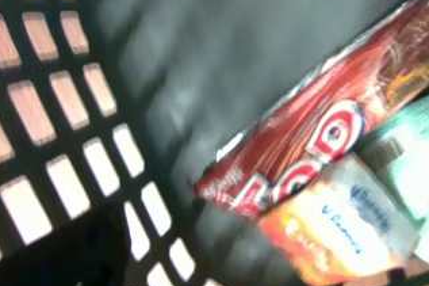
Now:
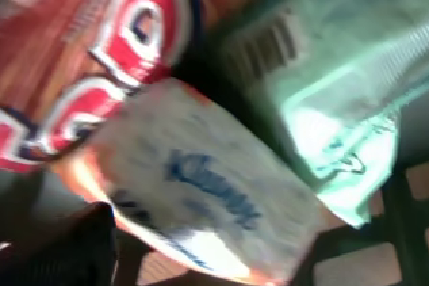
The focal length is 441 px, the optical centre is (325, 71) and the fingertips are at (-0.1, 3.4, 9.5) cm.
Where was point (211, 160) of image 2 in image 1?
[370, 192]
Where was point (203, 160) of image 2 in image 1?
[367, 192]
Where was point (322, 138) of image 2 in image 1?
[418, 191]
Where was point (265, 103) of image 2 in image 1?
[388, 177]
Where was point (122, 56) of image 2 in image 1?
[321, 148]
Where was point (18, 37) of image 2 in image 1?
[266, 141]
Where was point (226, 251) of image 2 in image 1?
[378, 239]
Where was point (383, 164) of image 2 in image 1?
out of view
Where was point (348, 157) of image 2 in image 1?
out of view
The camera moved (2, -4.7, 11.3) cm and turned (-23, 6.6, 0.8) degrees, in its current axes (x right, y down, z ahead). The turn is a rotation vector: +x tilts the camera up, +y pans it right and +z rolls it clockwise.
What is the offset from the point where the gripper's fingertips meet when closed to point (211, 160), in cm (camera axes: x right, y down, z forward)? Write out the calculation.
Same point in image 1: (370, 192)
Lens distortion: small
Corrected for the turn = (370, 192) rotated by (23, -6.6, -0.8) degrees = (318, 11)
Shift in y = 11 - 160 = -149 px
Pixels from centre = 11 - 71 = -60 px
Depth = (focal length * move down - pixels from centre * move ahead) / shift = (441 * (-4.7) - (-60) * 11.3) / (-149) = (-2072.7 - (-678)) / (-149) = -1394.7 / (-149) = 9.4 cm
Right of the camera = (x - centre x) * depth / focal length = (211 - 325) * 9.4 / 441 = -2.4 cm
Down from the camera = (y - centre y) * depth / focal length = (160 - 71) * 9.4 / 441 = 1.9 cm
From the fingertips = (right, down, depth) - fingertips = (-2.4, 1.9, 9.4) - (-0.1, 3.4, 9.5) = (-2.3, -1.5, -0.1) cm
Is that point where the fingertips would close? maybe
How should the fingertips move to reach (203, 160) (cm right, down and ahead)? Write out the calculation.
Same point in image 1: (367, 192)
Lens distortion: small
Corrected for the turn = (367, 192) rotated by (23, -6.6, -0.8) degrees = (315, 11)
Shift in y = 11 - 160 = -149 px
Pixels from centre = 11 - 71 = -60 px
Depth = (focal length * move down - pixels from centre * move ahead) / shift = (441 * (-4.7) - (-60) * 11.3) / (-149) = (-2072.7 - (-678)) / (-149) = -1394.7 / (-149) = 9.4 cm
Right of the camera = (x - centre x) * depth / focal length = (203 - 325) * 9.4 / 441 = -2.6 cm
Down from the camera = (y - centre y) * depth / focal length = (160 - 71) * 9.4 / 441 = 1.9 cm
From the fingertips = (right, down, depth) - fingertips = (-2.6, 1.9, 9.4) - (-0.1, 3.4, 9.5) = (-2.5, -1.5, -0.1) cm
Is that point where the fingertips would close? maybe
